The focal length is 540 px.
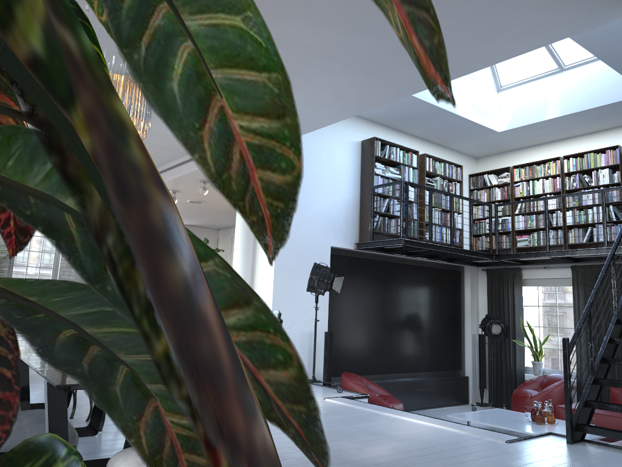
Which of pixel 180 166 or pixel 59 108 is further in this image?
pixel 180 166

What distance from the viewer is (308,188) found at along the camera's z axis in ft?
25.2

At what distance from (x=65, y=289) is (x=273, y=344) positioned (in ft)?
1.39

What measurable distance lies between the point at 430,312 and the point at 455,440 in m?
5.01

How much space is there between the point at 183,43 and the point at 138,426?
0.72m

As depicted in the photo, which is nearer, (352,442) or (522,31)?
(352,442)

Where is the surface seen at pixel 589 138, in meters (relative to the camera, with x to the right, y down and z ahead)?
(4.53, -1.19, 8.76)

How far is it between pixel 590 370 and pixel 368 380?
3214 millimetres

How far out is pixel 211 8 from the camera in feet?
2.64

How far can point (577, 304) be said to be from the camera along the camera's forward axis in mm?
8435

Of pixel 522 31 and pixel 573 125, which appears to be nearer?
pixel 522 31

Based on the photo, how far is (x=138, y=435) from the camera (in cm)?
104

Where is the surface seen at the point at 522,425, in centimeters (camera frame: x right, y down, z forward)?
(256, 258, 651)

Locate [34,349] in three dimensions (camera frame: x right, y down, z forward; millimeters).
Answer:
(-489, 244, 950)

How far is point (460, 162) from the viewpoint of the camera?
396 inches

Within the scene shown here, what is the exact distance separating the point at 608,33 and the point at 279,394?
6428 mm

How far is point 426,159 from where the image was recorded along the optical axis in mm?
9012

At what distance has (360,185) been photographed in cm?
833

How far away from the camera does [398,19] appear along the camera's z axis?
61 centimetres

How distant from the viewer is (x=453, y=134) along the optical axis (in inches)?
359

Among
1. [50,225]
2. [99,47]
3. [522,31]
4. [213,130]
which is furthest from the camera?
[522,31]

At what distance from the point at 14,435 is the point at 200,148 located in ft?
5.89

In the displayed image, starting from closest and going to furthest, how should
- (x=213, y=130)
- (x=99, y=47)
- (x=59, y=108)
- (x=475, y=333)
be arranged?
1. (x=59, y=108)
2. (x=213, y=130)
3. (x=99, y=47)
4. (x=475, y=333)
